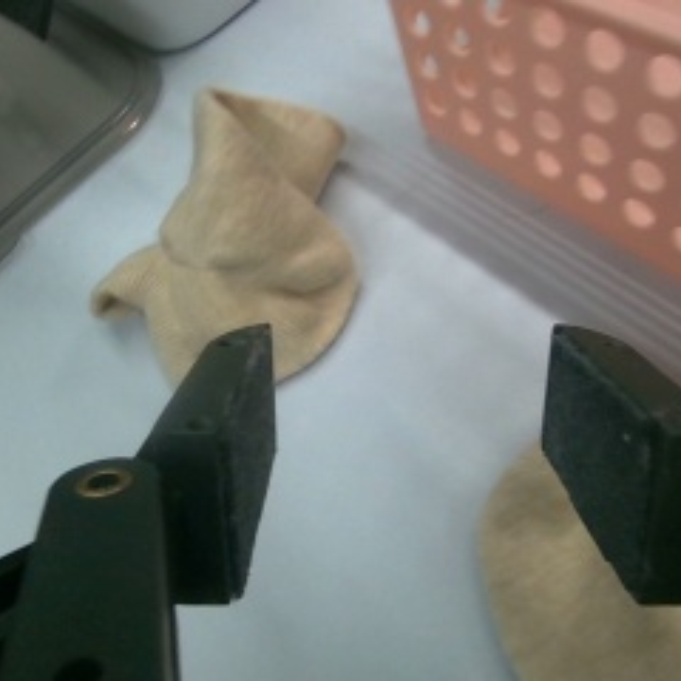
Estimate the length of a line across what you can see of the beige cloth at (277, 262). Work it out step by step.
True size ≈ 6.0 cm
Edges: (174, 208), (349, 301)
Size in the image = sqrt((349 - 174)^2 + (301 - 208)^2) = 198 px
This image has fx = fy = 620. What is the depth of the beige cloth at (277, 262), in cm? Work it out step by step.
Distance = focal length * true size / size in the image = 620 * 6.0 / 198 = 18.8 cm
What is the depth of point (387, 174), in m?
0.221
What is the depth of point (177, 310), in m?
0.190
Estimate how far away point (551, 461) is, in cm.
10.5
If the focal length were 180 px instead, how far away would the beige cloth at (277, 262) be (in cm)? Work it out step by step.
Distance = focal length * true size / size in the image = 180 * 6.0 / 198 = 5.5 cm
